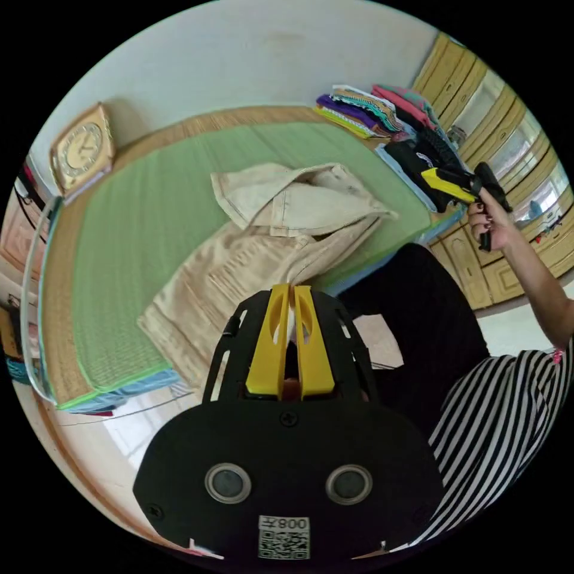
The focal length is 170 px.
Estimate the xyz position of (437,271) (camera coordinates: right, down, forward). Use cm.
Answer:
(38.9, -5.8, 34.5)

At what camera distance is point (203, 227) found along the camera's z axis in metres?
0.323

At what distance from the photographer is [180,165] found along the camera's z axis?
382 millimetres

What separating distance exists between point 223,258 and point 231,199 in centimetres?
16.4

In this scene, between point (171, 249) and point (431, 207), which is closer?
point (171, 249)

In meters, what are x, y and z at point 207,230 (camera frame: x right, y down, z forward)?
(-0.179, -0.134, 0.322)

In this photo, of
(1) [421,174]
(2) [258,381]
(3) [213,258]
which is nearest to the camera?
(2) [258,381]

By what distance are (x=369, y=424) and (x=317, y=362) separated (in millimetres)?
34

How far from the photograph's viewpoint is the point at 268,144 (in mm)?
469

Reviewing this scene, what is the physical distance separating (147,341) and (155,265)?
0.510ft

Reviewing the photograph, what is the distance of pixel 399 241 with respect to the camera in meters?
0.418

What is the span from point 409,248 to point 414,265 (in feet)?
0.210

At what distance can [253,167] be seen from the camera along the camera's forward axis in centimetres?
40.4

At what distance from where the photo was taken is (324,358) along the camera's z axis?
7.3cm

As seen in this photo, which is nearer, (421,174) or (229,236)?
(229,236)

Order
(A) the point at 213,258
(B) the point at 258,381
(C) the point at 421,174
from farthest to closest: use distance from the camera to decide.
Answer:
(C) the point at 421,174 > (A) the point at 213,258 > (B) the point at 258,381

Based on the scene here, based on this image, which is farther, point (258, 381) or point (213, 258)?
point (213, 258)

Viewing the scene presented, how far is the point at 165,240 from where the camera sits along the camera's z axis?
0.304 m

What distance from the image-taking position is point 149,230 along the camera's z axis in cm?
30.5

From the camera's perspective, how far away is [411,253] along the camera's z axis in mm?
403

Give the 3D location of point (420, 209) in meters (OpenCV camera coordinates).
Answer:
(0.532, -0.342, 0.521)

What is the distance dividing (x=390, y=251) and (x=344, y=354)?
0.443 metres

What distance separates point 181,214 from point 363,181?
1.897ft
